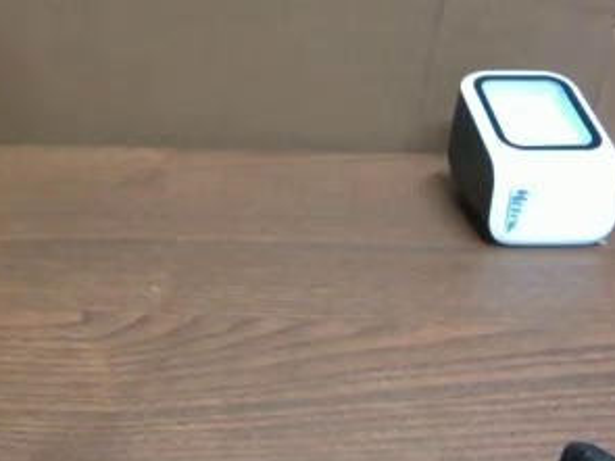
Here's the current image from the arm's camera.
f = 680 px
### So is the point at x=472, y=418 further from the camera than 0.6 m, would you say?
no

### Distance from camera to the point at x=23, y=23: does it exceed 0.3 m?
yes

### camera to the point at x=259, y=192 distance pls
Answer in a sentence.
Seen from the camera, the point at x=259, y=192 lies at a depth of 0.549 m.

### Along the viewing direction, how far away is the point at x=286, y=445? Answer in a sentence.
The point at x=286, y=445 is at a depth of 0.320 m.

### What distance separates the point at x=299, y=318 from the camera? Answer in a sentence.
From the look of it, the point at x=299, y=318 is 0.408 m from the camera.

